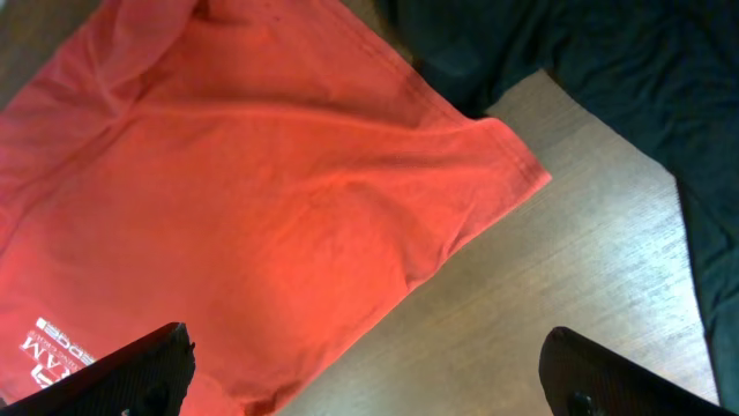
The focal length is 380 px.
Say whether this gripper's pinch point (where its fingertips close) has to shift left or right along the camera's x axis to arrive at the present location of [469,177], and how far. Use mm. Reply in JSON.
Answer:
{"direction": "right", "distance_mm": 87}

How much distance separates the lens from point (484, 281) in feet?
1.107

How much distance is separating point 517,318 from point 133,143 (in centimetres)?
39.5

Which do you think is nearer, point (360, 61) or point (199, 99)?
point (360, 61)

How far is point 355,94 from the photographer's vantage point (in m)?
0.313

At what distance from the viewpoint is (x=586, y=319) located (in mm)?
329

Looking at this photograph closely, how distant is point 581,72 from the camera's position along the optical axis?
27.8 centimetres

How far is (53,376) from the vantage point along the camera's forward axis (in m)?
0.434

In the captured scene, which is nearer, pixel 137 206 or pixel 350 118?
pixel 350 118

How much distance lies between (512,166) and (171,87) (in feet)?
1.005

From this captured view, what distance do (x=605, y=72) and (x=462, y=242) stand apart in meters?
0.169

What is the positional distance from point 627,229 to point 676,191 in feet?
0.145

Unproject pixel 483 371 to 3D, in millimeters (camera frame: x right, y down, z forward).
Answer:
(113, 159, 360)

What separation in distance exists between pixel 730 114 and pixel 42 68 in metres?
0.570

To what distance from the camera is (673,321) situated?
31.7 centimetres

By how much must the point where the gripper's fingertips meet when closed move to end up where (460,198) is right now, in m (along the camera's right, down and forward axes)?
(0.080, -0.042, 0.226)

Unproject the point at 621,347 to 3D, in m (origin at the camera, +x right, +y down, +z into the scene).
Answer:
(0.227, 0.125, 0.330)

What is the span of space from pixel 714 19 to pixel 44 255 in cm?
62.9

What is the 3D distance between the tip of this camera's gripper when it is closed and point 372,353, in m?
0.304

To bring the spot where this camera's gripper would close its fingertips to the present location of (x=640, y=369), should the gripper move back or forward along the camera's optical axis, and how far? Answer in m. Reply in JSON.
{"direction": "back", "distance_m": 0.024}

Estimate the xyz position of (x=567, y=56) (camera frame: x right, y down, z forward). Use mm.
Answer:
(149, -112, 276)

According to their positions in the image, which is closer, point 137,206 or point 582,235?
point 582,235

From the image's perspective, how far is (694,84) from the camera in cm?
26.5

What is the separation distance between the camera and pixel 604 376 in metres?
0.071

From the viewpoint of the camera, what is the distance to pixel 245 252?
369mm
